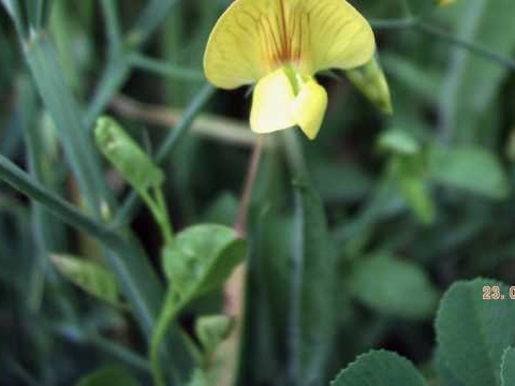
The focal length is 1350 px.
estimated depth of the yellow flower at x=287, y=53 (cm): 13
